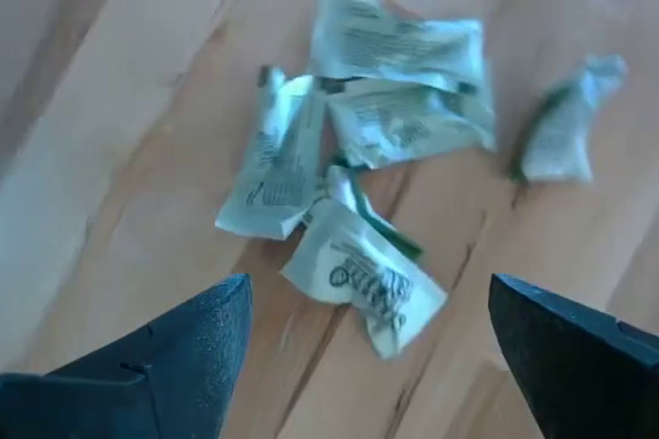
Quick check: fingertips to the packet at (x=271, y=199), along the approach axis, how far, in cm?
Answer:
Something like 3.7 cm.
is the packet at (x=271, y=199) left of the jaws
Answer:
Yep
